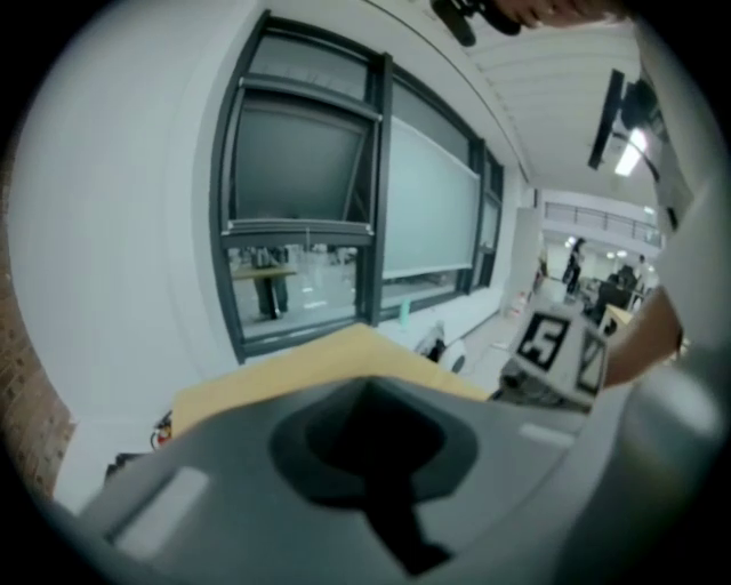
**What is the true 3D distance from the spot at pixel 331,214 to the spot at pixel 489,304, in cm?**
231.3 centimetres

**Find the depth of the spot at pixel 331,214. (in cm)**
114.4 centimetres

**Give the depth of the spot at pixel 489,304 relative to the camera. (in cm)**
212.8 centimetres

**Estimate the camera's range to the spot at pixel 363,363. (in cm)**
42.7 centimetres

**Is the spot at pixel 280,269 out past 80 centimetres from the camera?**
Yes

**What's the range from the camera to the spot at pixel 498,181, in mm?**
2196 millimetres

